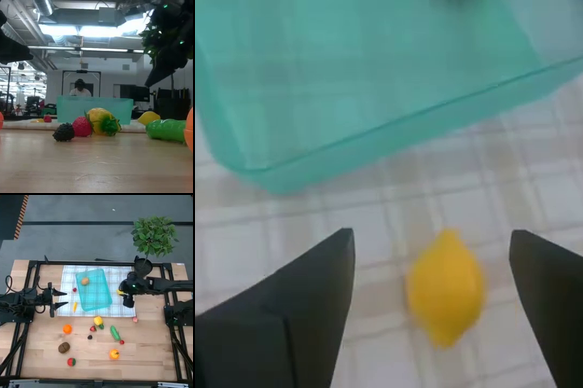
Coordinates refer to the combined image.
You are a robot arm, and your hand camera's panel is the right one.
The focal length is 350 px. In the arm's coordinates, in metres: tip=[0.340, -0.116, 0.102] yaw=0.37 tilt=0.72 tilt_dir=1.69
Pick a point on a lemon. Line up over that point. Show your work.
Lemon: pixel (445, 284)
Going straight down, the gripper lands at: (374, 278)
Error right in the picture ≈ 0.031 m
Error up in the picture ≈ -0.006 m
Picture right, in the arm's axes = (cos(yaw), sin(yaw)) = (cos(0.37), sin(0.37)) = (0.932, 0.362)
Picture up, in the arm's axes = (-sin(yaw), cos(yaw)) = (-0.362, 0.932)
Move = error right × picture right + error up × picture up = 0.031 × (0.932, 0.362) + (-0.006) × (-0.362, 0.932) = (0.031, 0.006) m
New position = tip + move = (0.340, -0.116) + (0.031, 0.006) = (0.371, -0.110) m
Distance to move = √(0.031² + 0.006²) = 0.032 m
Lined up already (within 0.02 m)? 0.032 ≥ 0.02, so no
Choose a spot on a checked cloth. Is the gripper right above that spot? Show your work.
Checked cloth: pixel (556, 184)
Going straight down, the gripper lands at: (374, 278)
Error right in the picture ≈ 0.132 m
Error up in the picture ≈ 0.068 m
Picture right, in the arm's axes = (cos(yaw), sin(yaw)) = (cos(0.37), sin(0.37)) = (0.932, 0.362)
Picture up, in the arm's axes = (-sin(yaw), cos(yaw)) = (-0.362, 0.932)
Move = error right × picture right + error up × picture up = 0.132 × (0.932, 0.362) + 0.068 × (-0.362, 0.932) = (0.098, 0.111) m
New position = tip + move = (0.340, -0.116) + (0.098, 0.111) = (0.438, -0.005) m
Distance to move = √(0.098² + 0.111²) = 0.148 m
Lined up (within 0.02 m)? 0.148 ≥ 0.02, so no
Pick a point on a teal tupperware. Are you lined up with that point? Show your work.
Teal tupperware: pixel (372, 74)
Going straight down, the gripper lands at: (374, 278)
Error right in the picture ≈ -0.005 m
Error up in the picture ≈ 0.139 m
Picture right, in the arm's axes = (cos(yaw), sin(yaw)) = (cos(0.37), sin(0.37)) = (0.932, 0.362)
Picture up, in the arm's axes = (-sin(yaw), cos(yaw)) = (-0.362, 0.932)
Move = error right × picture right + error up × picture up = -0.005 × (0.932, 0.362) + 0.139 × (-0.362, 0.932) = (-0.055, 0.128) m
New position = tip + move = (0.340, -0.116) + (-0.055, 0.128) = (0.285, 0.012) m
Distance to move = √((-0.055)² + 0.128²) = 0.139 m
Lined up (within 0.02 m)? 0.139 ≥ 0.02, so no
